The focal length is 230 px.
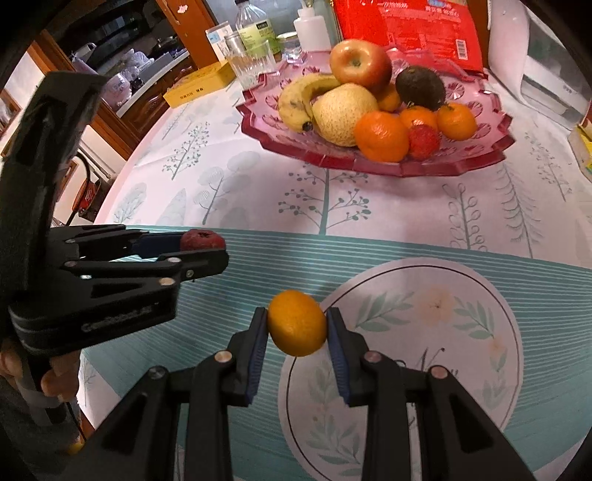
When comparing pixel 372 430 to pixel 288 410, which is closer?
pixel 372 430

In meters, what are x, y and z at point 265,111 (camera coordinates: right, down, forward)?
(-0.032, -0.146, 0.197)

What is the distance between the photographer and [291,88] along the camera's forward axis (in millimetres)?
189

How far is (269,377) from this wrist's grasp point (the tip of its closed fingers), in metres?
0.065

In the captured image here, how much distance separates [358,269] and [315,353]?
7.1 centimetres

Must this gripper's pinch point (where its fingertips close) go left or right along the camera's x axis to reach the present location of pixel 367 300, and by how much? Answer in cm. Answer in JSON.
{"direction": "right", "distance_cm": 5.0}

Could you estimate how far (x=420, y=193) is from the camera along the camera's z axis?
17.7 cm

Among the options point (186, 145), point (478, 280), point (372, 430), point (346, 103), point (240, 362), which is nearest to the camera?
point (372, 430)

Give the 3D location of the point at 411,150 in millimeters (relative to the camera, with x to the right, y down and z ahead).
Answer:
(96, -87, 156)

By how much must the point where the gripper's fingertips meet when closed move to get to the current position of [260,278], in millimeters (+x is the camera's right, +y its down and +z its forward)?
(-31, -16, 56)

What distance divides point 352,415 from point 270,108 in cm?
28.9

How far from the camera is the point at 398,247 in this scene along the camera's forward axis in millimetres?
166

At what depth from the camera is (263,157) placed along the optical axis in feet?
0.794

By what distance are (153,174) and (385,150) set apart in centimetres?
35.2

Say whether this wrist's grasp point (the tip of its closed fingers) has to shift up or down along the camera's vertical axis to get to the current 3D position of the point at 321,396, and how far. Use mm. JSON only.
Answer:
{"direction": "down", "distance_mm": 66}

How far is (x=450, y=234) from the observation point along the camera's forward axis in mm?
157

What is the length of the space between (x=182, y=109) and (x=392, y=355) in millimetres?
592

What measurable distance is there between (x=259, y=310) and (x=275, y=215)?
4.43 inches

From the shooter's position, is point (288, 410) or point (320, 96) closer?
point (288, 410)

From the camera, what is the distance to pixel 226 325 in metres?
0.177

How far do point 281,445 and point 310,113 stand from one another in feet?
0.924

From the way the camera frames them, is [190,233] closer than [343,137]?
Yes

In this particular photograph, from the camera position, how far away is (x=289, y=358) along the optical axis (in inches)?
6.12

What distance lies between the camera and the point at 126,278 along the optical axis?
80mm

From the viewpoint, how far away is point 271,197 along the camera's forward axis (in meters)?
0.216

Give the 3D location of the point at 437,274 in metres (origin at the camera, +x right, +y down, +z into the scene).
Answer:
(0.108, 0.015, 0.149)

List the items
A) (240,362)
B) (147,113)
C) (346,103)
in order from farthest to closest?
1. (147,113)
2. (346,103)
3. (240,362)
